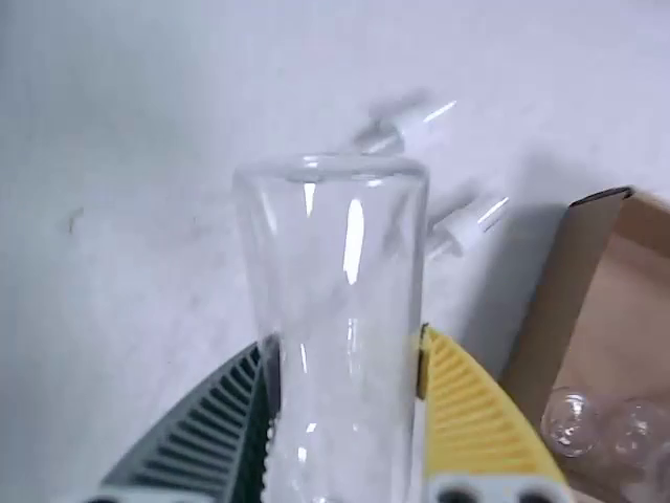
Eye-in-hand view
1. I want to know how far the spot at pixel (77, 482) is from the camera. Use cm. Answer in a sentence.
The distance between the lens and the spot at pixel (77, 482) is 24.8 cm.
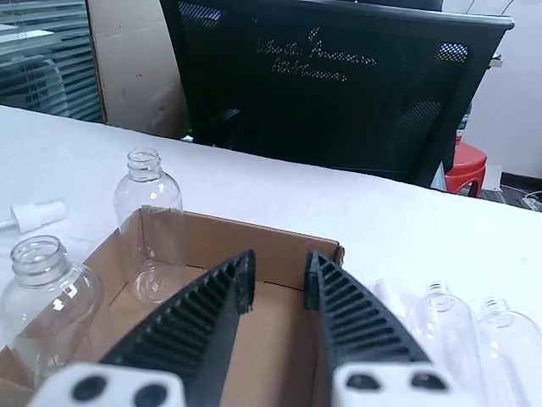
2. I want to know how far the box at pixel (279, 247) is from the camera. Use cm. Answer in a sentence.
The distance between the lens and the box at pixel (279, 247) is 32.0 cm.
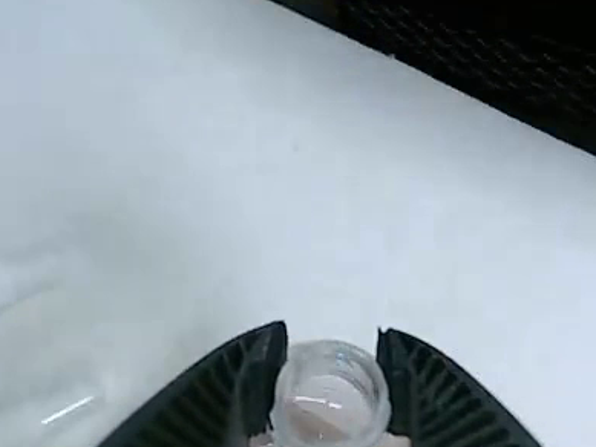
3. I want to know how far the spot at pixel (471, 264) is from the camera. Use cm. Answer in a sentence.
The distance between the lens and the spot at pixel (471, 264) is 34.9 cm.
